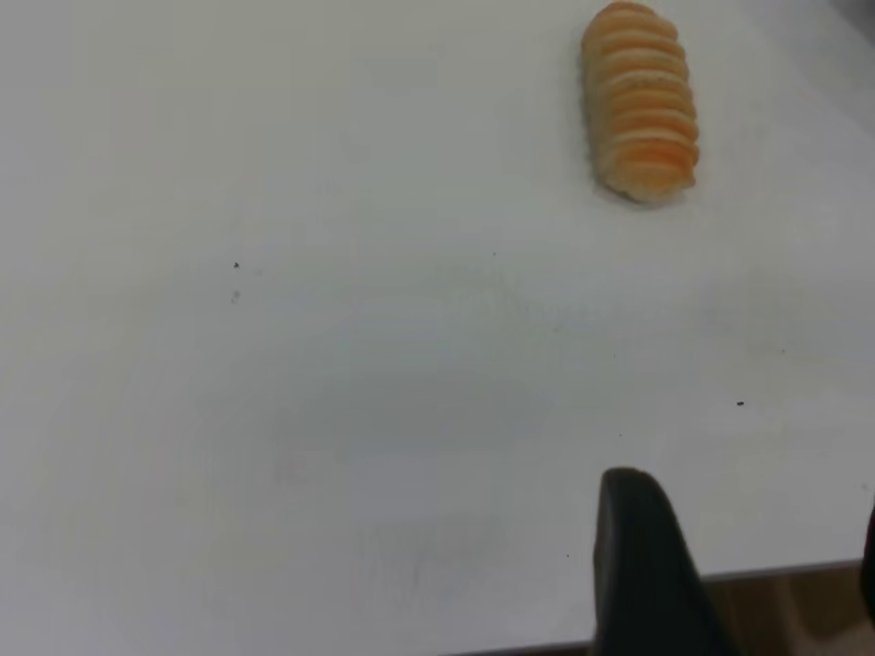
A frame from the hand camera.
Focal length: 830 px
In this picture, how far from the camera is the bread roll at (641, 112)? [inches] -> 19.6 inches.
